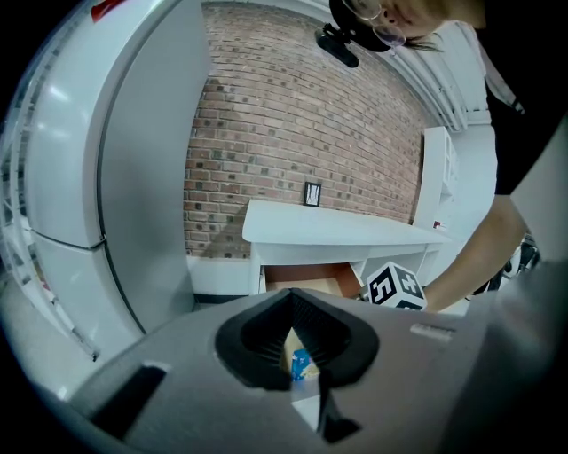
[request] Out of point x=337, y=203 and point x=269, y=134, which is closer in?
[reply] Point x=269, y=134 is nearer the lens.
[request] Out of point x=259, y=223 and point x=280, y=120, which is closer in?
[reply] Point x=259, y=223 is nearer the lens.
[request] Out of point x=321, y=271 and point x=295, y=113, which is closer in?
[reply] Point x=321, y=271 is nearer the lens.
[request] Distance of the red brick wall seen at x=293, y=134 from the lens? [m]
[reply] Somewhere near 0.725 m.
